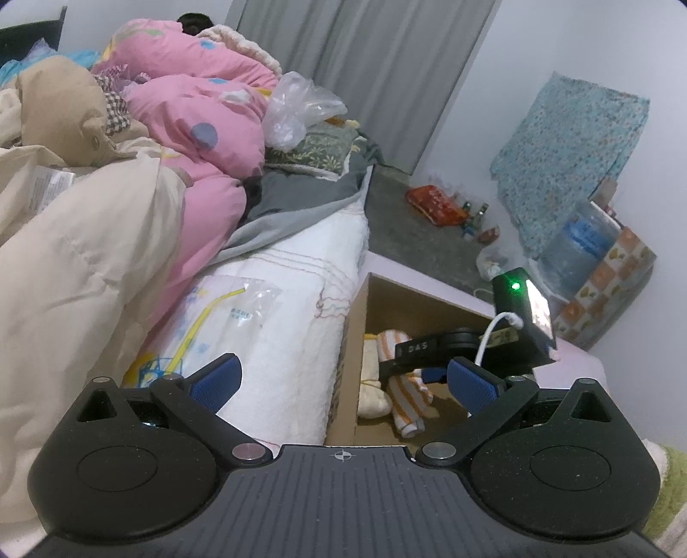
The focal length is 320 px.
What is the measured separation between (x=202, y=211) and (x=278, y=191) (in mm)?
285

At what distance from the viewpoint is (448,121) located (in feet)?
7.504

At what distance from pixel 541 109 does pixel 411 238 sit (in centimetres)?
147.8

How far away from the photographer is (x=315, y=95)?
0.648m

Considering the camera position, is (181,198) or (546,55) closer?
(181,198)

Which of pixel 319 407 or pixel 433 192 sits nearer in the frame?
pixel 319 407

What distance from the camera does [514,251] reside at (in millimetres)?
1829

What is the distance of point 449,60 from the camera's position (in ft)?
6.934

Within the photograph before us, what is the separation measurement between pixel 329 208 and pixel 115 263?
38.6 centimetres

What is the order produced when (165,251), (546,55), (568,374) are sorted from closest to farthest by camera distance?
(165,251), (568,374), (546,55)

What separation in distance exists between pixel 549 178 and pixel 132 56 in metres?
2.081

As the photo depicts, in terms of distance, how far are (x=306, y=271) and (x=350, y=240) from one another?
137 millimetres

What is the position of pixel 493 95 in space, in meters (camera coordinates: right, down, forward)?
(1.187, -1.493, 2.041)

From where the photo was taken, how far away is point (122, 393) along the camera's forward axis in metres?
0.076

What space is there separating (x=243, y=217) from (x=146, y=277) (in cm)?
30.0

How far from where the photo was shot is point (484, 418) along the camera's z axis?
0.072 m

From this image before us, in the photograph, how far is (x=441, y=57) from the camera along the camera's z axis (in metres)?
2.108

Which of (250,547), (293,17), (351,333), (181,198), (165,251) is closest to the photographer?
(250,547)

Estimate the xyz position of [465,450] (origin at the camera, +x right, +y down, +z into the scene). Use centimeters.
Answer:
(2.7, 3.7, 6.0)

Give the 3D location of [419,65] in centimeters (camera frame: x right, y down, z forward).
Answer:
(62.6, -181.1, 218.5)

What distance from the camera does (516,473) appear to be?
0.049 m

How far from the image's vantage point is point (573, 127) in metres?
1.431

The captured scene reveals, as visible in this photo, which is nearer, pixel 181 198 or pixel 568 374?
pixel 181 198
